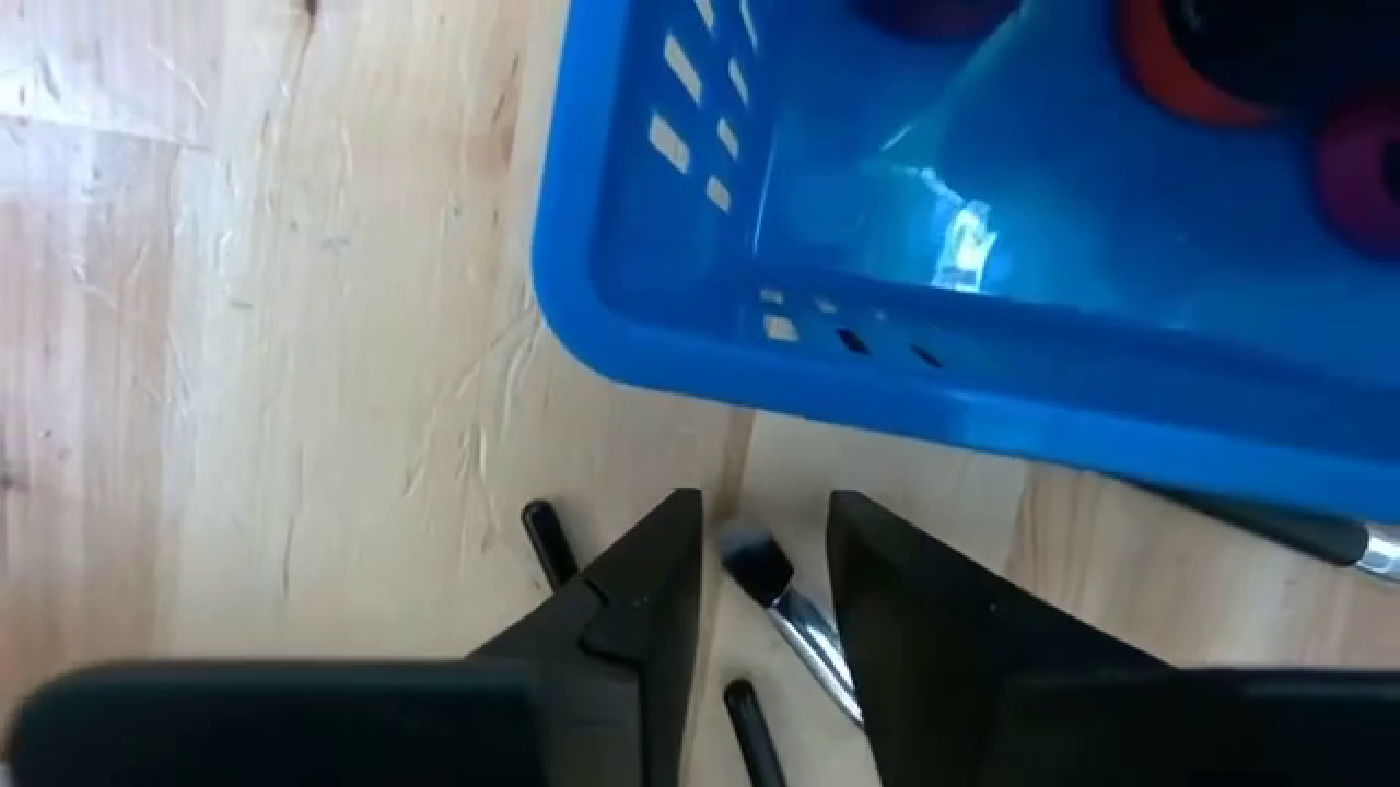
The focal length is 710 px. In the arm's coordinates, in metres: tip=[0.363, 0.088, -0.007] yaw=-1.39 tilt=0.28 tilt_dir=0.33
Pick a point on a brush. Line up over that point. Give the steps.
Brush: pixel (751, 554)
Spot straight below the gripper: (768, 512)
Offset right in the image ~ -0.003 m
Offset up in the image ~ -0.007 m
Image right, in the arm's axes = (cos(yaw), sin(yaw)) = (cos(-1.39), sin(-1.39)) = (0.180, -0.984)
Image up, in the arm's axes = (-sin(yaw), cos(yaw)) = (0.984, 0.180)
Move = offset right * image right + offset up * image up = -0.003 * (0.180, -0.984) + (-0.007) * (0.984, 0.180) = (-0.007, 0.002) m
New position = tip + move = (0.363, 0.088) + (-0.007, 0.002) = (0.356, 0.090) m
Distance to move = sqrt((-0.007)**2 + 0.002**2) = 0.007 m
Lined up to begin with (within 0.02 m)? 0.007 < 0.02, so yes
